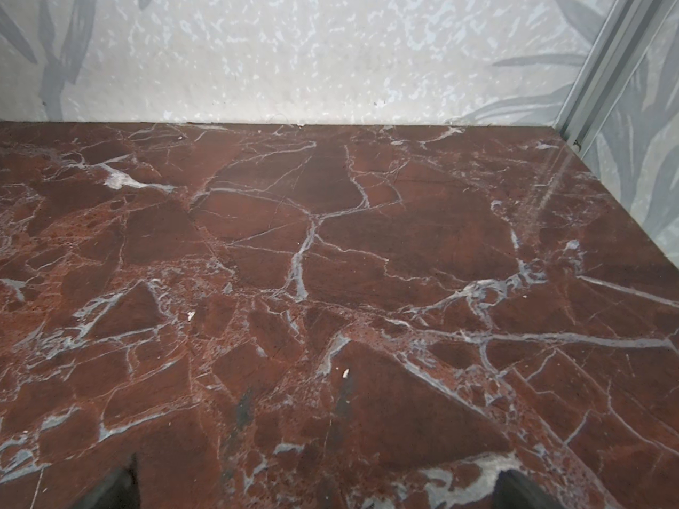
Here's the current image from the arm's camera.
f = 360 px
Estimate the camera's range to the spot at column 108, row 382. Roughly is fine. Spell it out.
eighteen centimetres
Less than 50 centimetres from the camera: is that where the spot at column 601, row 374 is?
yes
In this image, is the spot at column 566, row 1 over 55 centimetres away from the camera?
no
